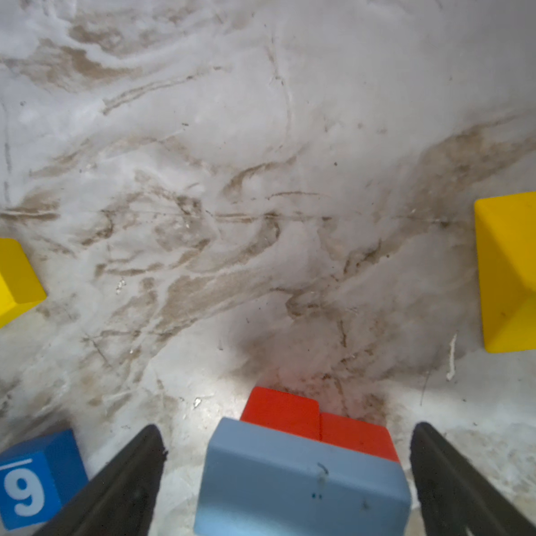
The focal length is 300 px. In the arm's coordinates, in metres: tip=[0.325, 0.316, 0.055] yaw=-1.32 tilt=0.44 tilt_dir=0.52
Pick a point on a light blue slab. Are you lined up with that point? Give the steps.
Light blue slab: pixel (301, 481)
Going straight down, the gripper lands at: (285, 440)
Offset right in the picture: about 0.006 m
Offset up in the picture: about -0.007 m
Picture right, in the arm's axes = (cos(yaw), sin(yaw)) = (cos(-1.32), sin(-1.32)) = (0.248, -0.969)
Picture up, in the arm's axes = (-sin(yaw), cos(yaw)) = (0.969, 0.248)
Move = offset right * picture right + offset up * picture up = 0.006 * (0.248, -0.969) + (-0.007) * (0.969, 0.248) = (-0.005, -0.008) m
New position = tip + move = (0.325, 0.316) + (-0.005, -0.008) = (0.320, 0.308) m
Distance to move = sqrt((-0.005)^2 + (-0.008)^2) = 0.009 m
Lined up (within 0.02 m)? 0.009 < 0.02, so yes
